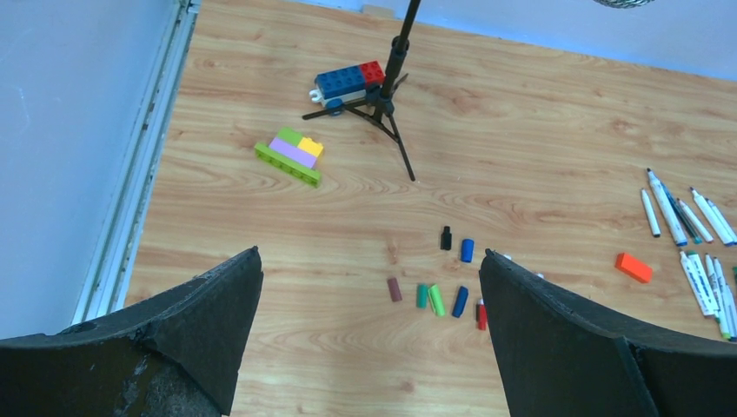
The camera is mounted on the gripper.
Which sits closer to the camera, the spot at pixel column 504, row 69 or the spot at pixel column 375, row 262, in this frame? the spot at pixel column 375, row 262
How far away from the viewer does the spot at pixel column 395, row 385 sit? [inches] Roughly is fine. approximately 18 inches
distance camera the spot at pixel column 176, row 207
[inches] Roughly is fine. approximately 19 inches
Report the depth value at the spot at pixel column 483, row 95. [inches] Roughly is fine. approximately 25 inches
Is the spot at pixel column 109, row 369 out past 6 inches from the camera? no
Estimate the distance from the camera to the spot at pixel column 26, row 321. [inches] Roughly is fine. approximately 15 inches
